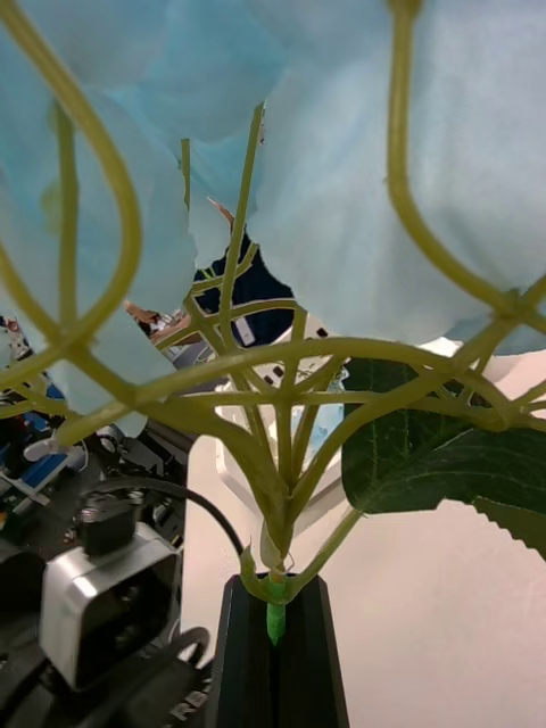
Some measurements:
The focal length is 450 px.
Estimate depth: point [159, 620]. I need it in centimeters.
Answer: 17.8 cm.
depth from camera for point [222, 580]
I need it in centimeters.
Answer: 62.2 cm.
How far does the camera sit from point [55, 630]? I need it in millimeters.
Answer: 150 mm.
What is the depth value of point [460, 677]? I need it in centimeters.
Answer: 34.1 cm.
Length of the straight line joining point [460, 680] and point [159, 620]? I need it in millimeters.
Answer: 287 mm.
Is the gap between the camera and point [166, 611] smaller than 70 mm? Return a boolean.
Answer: False
